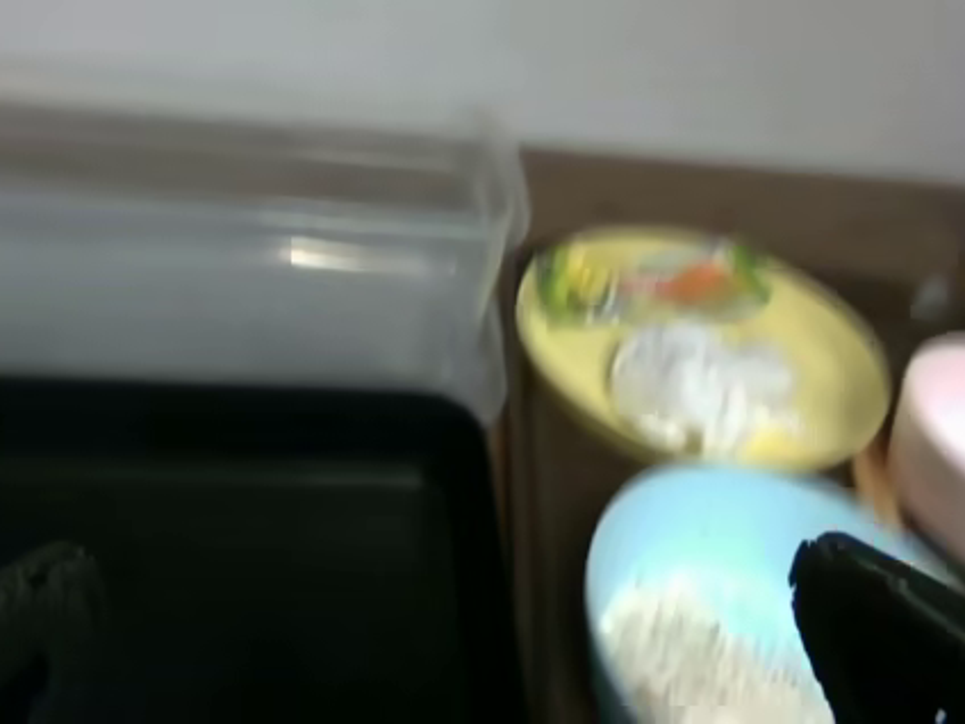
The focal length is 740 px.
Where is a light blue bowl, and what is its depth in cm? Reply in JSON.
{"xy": [718, 522], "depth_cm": 28.3}
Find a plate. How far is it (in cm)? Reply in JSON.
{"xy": [804, 322], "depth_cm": 41.1}
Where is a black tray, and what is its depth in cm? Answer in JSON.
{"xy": [278, 511], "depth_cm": 28.8}
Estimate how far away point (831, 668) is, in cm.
8.8
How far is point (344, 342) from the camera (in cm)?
34.8
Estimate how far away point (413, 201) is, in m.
0.513
